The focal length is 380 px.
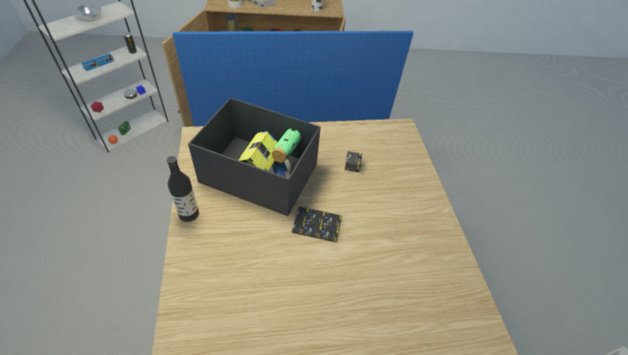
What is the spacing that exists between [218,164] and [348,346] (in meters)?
0.76

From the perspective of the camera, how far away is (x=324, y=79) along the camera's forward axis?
6.466 ft

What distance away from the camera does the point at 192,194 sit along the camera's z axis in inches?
52.40

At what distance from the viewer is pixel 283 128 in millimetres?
1548

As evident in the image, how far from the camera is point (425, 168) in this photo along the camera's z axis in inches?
65.40

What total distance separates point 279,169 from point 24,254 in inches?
71.45

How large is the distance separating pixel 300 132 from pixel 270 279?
0.59 meters

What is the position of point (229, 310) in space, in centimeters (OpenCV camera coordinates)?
(-27.0, 42.5, 120.1)

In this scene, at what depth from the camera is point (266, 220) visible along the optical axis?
56.43 inches

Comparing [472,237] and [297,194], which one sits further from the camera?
[472,237]

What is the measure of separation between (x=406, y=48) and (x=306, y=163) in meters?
0.90

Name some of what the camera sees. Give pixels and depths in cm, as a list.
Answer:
- book (317,224): 142.1 cm
- bottle (181,192): 127.4 cm
- jar (286,146): 142.2 cm
- box (353,162): 159.1 cm

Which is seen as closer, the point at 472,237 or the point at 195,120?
the point at 195,120

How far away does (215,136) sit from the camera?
1.53 m

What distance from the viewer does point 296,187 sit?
142.3cm

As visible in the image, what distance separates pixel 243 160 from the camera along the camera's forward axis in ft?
4.53

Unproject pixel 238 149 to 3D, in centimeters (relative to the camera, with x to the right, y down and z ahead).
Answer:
(-33.0, -12.5, 166.0)
